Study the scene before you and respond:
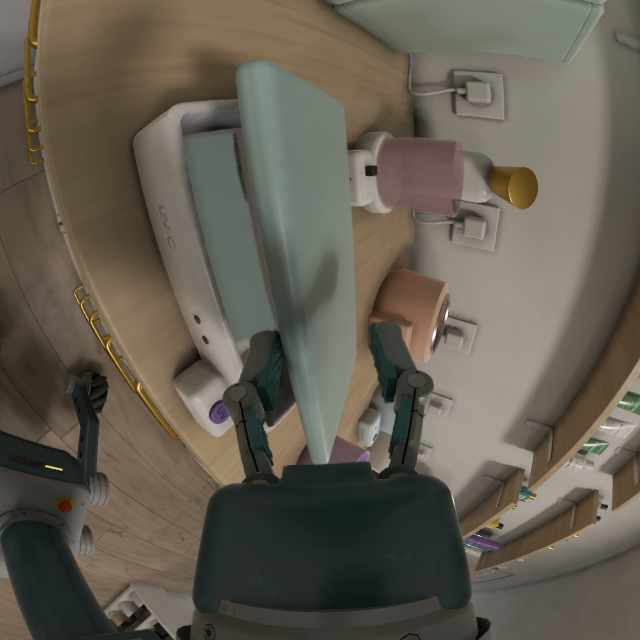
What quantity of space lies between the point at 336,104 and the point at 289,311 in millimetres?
120

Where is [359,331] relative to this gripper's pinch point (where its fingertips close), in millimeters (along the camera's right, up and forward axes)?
(56, -3, 291)

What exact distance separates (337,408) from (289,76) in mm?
181

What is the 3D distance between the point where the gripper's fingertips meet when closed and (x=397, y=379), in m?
0.03

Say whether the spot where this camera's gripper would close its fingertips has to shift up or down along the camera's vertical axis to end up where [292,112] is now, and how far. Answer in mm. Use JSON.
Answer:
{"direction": "up", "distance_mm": 80}

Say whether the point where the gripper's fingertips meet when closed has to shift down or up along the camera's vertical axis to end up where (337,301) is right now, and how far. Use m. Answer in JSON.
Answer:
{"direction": "up", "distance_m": 0.024}

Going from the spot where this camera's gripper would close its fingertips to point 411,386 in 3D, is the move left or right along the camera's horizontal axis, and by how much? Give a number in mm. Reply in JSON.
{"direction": "right", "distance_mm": 28}

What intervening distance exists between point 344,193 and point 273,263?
0.302 ft

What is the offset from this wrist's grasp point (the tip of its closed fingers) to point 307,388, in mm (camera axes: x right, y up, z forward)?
(-8, -16, 2)

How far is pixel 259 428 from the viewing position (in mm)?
82

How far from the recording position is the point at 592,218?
287 mm

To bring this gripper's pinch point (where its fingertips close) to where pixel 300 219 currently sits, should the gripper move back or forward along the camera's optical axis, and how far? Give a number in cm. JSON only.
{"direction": "back", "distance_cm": 3.0}

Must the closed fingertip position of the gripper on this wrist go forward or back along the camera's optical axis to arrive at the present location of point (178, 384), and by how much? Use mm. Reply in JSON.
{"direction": "forward", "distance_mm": 45}

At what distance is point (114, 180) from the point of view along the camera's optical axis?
0.10 metres

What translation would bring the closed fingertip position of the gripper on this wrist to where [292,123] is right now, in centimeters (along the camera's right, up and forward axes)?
(-1.1, 7.6, -4.6)

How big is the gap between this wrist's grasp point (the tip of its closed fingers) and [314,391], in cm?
2.0

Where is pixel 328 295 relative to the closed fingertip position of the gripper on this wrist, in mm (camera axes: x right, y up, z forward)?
(1, 26, 14)

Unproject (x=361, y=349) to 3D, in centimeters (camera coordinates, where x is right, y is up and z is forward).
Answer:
(6.6, -4.7, 43.8)

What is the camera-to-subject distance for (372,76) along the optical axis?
0.26 metres

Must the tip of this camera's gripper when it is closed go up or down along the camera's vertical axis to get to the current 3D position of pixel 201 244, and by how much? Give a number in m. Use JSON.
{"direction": "up", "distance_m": 0.047}
